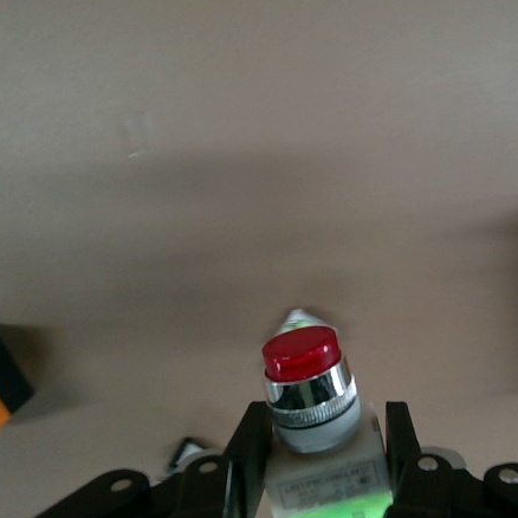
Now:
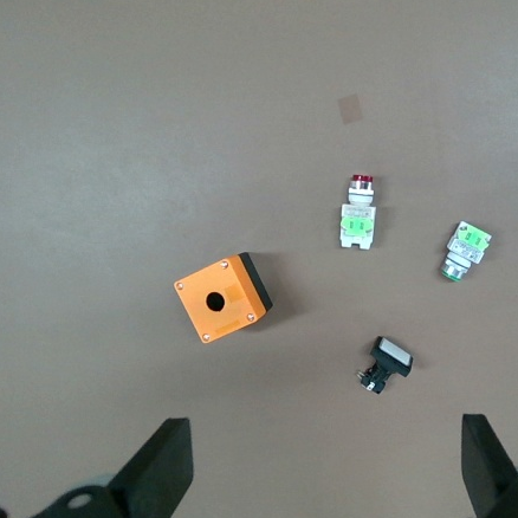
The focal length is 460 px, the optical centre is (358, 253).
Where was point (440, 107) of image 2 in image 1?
[275, 148]
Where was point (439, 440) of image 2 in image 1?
out of view
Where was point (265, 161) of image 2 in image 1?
[8, 200]
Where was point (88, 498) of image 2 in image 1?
on the gripper
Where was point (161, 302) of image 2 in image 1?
out of view
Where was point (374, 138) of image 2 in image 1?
[176, 184]
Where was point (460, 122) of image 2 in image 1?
[303, 173]
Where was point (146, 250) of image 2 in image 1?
out of view
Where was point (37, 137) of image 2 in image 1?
out of view
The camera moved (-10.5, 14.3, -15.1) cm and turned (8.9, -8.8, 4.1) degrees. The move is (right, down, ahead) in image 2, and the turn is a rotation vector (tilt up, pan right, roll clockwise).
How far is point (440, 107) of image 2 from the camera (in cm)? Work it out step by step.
Same point in image 1: (275, 148)
Lens distortion: small
Corrected for the turn = (275, 148) rotated by (-8.9, 8.8, -4.1) degrees = (343, 226)
Disparity in y = 226 − 107 = 119 px
Pixels from centre = 226 − 253 = -27 px
Depth = (focal length × move down − pixels from centre × move ahead) / disparity = (460 × 14.3 − (-27) × (-15.1)) / 119 = (6578 − 407.7) / 119 = 6170.3 / 119 = 51.9 cm
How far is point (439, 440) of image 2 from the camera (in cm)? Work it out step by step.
Same point in image 1: out of view, so can't triangulate
Estimated depth ≈ 57.0 cm
